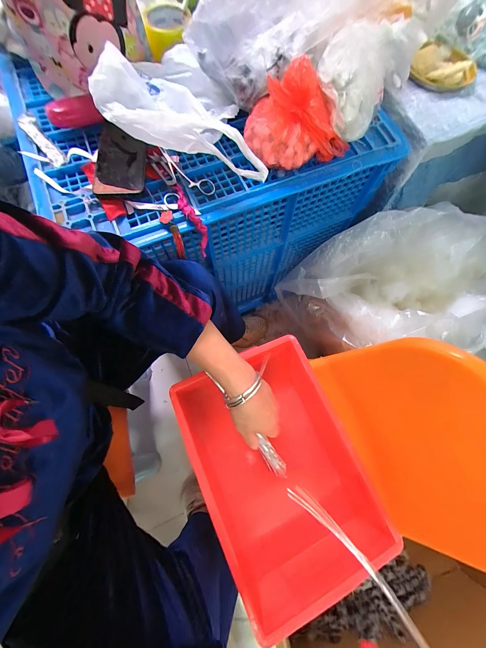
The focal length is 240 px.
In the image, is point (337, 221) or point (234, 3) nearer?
point (234, 3)

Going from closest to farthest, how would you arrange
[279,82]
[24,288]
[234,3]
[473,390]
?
[24,288], [473,390], [234,3], [279,82]

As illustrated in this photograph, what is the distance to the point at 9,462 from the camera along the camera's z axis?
8.93 inches

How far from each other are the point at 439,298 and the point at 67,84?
3.064 feet

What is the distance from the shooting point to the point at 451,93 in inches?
19.08

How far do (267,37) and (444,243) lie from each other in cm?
51.3

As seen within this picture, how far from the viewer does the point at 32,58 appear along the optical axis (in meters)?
0.403

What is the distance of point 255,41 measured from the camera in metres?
0.358

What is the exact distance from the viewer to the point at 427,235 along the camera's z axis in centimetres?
51.5

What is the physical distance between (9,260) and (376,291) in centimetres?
70.3

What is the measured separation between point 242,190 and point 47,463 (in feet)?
1.512

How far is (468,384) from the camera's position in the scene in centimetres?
27.6

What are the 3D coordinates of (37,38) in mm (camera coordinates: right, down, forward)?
(-312, -434, 368)

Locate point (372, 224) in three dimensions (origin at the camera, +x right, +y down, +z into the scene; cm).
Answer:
(26.3, -20.3, 49.5)

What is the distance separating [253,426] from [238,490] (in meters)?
0.172

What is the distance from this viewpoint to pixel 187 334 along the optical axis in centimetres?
32.7

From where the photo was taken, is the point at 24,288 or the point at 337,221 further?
the point at 337,221

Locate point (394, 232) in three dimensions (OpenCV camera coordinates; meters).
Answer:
(0.311, -0.189, 0.499)

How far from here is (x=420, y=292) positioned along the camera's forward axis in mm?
652

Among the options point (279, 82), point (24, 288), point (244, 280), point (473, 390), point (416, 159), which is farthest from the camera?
point (244, 280)

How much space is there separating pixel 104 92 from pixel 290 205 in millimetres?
332

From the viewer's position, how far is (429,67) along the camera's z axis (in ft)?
1.590

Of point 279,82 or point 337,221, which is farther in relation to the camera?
point 337,221
